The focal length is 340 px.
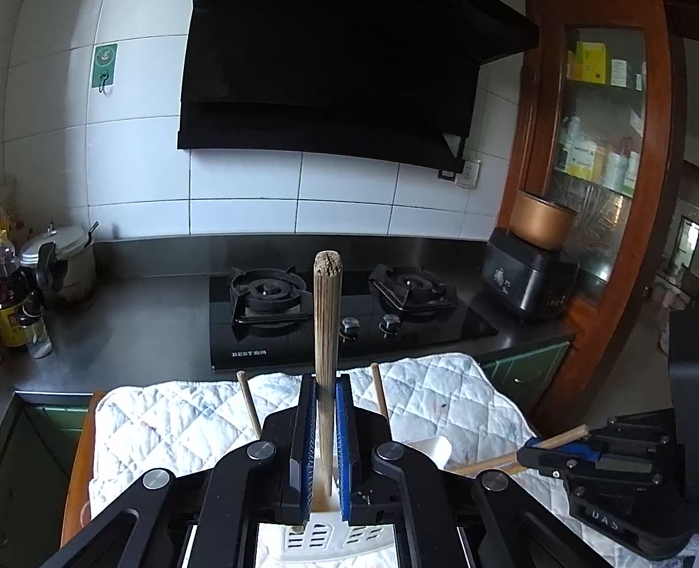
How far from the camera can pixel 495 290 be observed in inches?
40.87

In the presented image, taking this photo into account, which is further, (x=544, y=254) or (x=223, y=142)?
(x=544, y=254)

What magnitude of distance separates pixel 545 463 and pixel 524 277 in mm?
875

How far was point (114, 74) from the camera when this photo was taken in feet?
2.10

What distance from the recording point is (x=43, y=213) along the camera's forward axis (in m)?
0.70

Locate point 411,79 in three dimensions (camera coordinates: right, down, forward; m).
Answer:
(0.195, -0.613, 0.874)

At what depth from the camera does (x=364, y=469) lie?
0.08 m

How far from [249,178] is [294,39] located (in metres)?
0.43

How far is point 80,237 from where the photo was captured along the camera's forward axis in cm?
67.1

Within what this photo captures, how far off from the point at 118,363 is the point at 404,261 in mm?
970

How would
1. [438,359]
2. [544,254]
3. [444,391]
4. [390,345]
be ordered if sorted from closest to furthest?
1. [444,391]
2. [438,359]
3. [390,345]
4. [544,254]

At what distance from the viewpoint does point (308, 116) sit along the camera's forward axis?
0.85 meters

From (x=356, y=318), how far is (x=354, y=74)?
672 mm

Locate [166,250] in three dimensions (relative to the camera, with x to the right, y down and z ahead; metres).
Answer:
(-0.542, -0.105, 0.901)

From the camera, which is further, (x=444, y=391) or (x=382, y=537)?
(x=444, y=391)

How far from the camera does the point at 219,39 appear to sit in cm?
64.5

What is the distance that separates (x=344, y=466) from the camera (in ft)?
0.25

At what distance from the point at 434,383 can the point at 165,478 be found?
625mm

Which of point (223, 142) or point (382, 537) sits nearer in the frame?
point (382, 537)

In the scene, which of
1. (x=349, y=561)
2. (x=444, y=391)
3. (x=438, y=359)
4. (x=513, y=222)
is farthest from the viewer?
(x=513, y=222)

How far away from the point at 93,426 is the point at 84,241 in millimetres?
530

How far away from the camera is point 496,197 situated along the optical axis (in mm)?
1290

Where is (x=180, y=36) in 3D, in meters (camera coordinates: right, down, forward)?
(-0.452, -0.700, 0.667)
